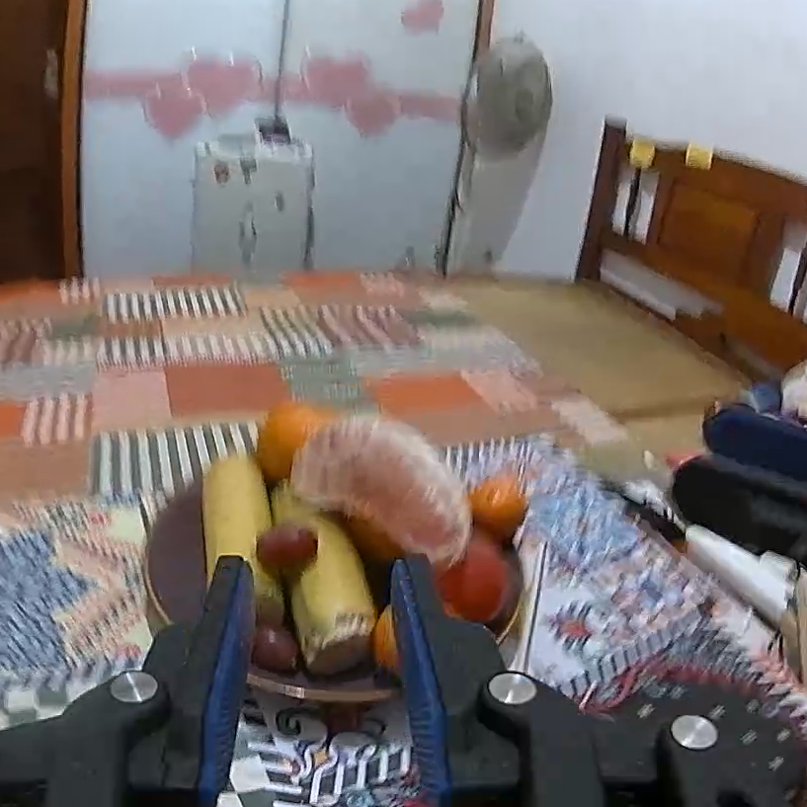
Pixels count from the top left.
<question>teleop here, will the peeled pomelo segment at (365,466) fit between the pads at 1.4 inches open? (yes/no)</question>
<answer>no</answer>
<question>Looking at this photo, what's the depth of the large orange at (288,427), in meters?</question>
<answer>0.334</answer>
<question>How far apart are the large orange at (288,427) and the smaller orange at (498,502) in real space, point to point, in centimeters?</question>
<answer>12.1</answer>
